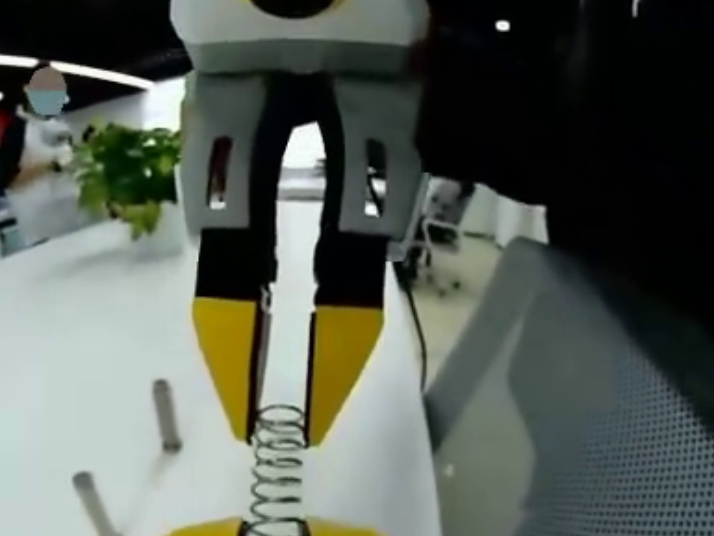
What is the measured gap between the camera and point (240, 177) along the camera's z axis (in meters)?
0.121

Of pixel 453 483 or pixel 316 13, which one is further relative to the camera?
pixel 453 483

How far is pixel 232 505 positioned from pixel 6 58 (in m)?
5.147

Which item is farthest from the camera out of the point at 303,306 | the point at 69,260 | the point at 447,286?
the point at 447,286

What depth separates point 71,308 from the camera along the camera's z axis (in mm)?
499

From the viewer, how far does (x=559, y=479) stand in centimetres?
17.6

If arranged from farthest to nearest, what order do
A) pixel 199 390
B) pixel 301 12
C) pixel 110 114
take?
pixel 110 114
pixel 199 390
pixel 301 12

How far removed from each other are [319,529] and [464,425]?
9.07 inches

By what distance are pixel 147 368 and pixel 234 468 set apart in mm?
181

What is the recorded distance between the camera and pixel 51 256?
896 mm

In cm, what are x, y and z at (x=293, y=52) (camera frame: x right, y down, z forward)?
(-1.7, -7.2, 11.5)

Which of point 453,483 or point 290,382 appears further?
point 290,382

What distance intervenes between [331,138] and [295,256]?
707 millimetres

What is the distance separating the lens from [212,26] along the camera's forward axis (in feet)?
0.323

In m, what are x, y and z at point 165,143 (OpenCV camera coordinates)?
(-0.398, -0.287, 0.755)

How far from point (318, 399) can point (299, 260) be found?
696 mm

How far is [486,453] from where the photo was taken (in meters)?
0.245

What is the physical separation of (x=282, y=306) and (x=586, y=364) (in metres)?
0.417

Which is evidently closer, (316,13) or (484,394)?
(316,13)

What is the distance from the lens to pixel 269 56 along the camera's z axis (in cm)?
11.7

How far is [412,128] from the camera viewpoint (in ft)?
0.420

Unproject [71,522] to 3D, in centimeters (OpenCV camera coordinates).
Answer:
(-17.0, 15.1, 15.3)

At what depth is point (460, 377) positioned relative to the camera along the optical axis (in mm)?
318
